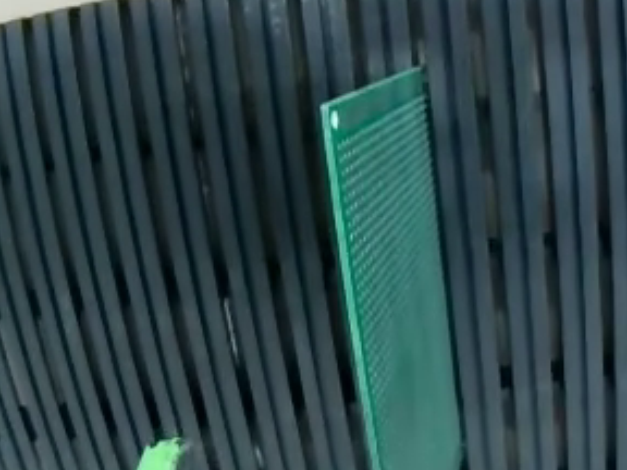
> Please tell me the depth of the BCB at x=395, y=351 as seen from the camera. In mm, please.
The BCB at x=395, y=351 sits about 182 mm away.
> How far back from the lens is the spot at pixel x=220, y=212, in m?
It's 0.223 m away.
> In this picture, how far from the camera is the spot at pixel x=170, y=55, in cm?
The depth is 21.3 cm.
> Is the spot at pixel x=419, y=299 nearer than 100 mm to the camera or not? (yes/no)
no
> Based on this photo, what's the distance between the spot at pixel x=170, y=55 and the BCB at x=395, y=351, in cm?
About 10.1 cm, straight-line.
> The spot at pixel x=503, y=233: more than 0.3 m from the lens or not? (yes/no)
no
